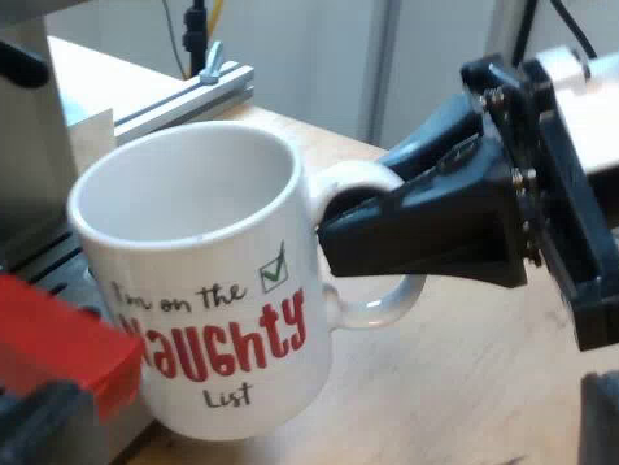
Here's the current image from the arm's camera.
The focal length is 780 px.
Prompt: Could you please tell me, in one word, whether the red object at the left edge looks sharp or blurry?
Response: Blurry

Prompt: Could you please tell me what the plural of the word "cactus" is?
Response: The plural of "cactus" is "cacti" or "cactuses".

Prompt: Along the camera's viewing axis, how much farther is the wooden table @ (461, 421) than the surface at (273, 334)? Tell me briefly.
Response: By about 171 mm.

Prompt: What's the distance between the wooden table @ (461, 421) and the surface at (357, 137)? Answer in a sentence.
Response: They're about 1107 mm apart.

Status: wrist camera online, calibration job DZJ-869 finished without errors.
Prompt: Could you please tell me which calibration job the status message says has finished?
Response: Job DZJ-869

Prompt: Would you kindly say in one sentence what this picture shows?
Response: A black robotic gripper is at the handle of a white mug with printed lettering, above a light wooden surface.

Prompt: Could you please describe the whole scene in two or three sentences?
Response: A white mug with red and dark lettering is tilted above a light wooden surface, with a black gripper at its handle. A blurry red object and some metallic equipment are on the left. Cables and a pale grey backdrop can be seen behind.

